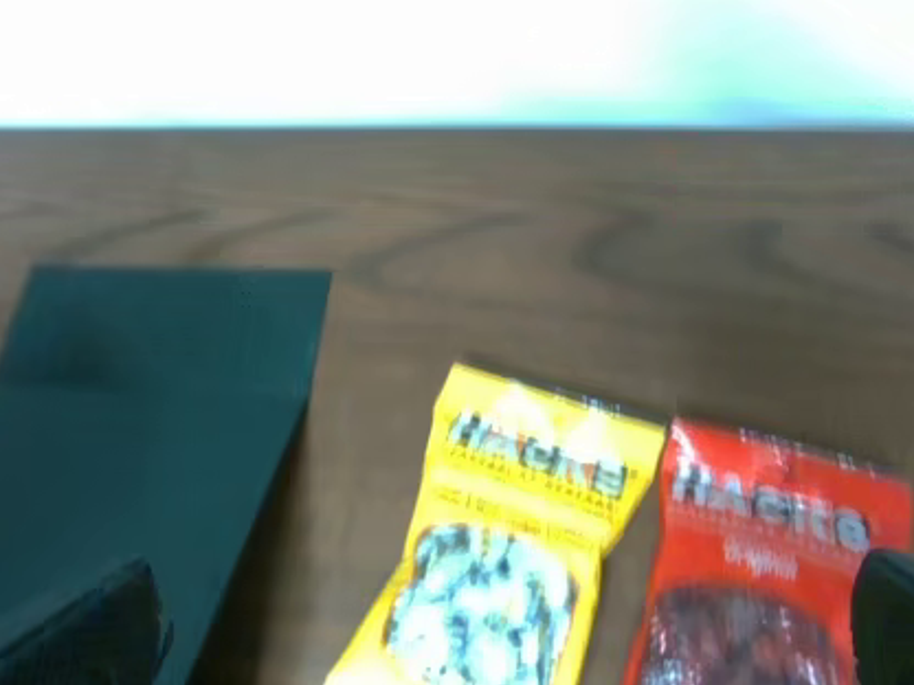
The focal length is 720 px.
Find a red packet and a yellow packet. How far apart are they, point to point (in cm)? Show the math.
Red packet: at (776, 508), depth ≈ 32.9 cm
Yellow packet: at (460, 666), depth ≈ 31.5 cm
Gap across the image ≈ 16.0 cm
Depth gap = 32.9 - 31.5 = 1.4 cm
Distance = √(gap across the image² + depth gap²) = √(16.0² + 1.4²) = 16.1 cm
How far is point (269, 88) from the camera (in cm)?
49.1
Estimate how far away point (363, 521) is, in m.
0.369
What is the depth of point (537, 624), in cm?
31.8
